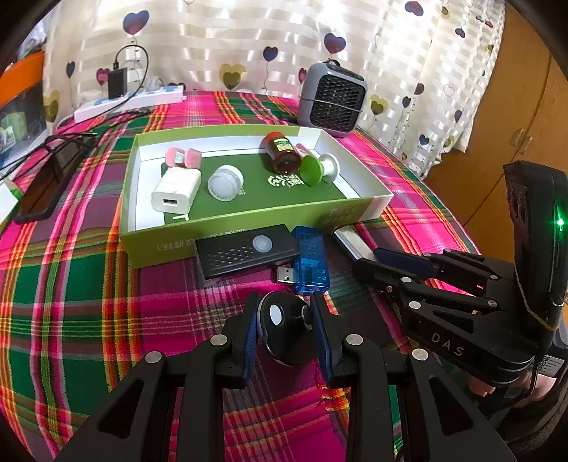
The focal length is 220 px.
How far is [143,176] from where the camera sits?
179mm

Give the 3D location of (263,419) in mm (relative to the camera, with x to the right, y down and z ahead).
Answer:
(-11, 96, 89)

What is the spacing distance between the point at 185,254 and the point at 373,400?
0.432 ft

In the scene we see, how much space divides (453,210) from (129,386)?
1146 millimetres

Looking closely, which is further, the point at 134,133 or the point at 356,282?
the point at 134,133

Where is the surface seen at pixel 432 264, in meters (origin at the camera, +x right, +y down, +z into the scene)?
(0.116, 0.018, 0.141)

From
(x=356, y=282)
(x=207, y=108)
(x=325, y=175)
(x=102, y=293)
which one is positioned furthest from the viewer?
(x=207, y=108)

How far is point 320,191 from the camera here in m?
0.229

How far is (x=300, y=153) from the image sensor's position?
23.9 cm

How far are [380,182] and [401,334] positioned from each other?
0.510 feet

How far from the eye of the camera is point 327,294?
0.152 metres

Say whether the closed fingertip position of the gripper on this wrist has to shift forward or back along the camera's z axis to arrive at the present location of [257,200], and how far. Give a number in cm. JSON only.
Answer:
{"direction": "forward", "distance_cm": 6.4}

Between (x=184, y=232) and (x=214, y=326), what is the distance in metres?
0.058

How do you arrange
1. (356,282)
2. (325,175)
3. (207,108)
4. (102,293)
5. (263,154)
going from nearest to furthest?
(102,293) < (356,282) < (325,175) < (263,154) < (207,108)

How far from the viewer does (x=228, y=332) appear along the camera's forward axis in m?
0.084

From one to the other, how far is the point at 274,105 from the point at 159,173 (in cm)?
35.9

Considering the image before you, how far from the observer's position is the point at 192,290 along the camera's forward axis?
12.8 cm

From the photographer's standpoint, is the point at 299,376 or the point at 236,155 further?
the point at 236,155

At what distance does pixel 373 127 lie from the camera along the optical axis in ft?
2.165

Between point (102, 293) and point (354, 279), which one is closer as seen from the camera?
point (102, 293)

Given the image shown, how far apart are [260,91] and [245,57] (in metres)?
0.110

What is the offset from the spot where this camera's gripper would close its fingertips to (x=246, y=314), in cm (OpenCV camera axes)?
(-1.7, -0.2, -3.5)

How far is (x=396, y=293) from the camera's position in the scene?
0.124 meters

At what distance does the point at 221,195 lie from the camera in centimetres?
17.5

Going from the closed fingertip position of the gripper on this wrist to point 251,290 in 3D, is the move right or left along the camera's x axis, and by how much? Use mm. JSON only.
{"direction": "left", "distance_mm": 21}

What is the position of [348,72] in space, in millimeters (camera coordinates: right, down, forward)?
(108, -283, 274)

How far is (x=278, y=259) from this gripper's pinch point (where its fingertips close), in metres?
0.024
